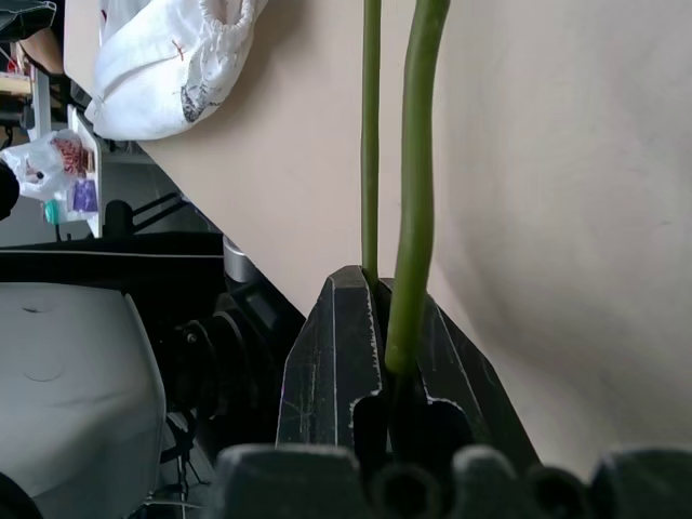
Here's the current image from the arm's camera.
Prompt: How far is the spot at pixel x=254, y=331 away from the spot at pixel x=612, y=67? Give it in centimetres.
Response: It comes to 33.4 cm.

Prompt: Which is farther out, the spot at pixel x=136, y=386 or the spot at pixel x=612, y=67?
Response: The spot at pixel x=136, y=386 is further.

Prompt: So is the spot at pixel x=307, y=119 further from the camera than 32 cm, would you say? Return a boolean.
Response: False

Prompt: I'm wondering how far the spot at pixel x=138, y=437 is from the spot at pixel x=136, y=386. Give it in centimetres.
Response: The distance is about 3.4 cm.

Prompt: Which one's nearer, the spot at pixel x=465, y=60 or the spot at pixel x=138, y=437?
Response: The spot at pixel x=465, y=60.

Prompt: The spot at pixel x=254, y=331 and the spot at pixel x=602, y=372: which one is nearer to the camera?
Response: It looks like the spot at pixel x=602, y=372 is nearer.

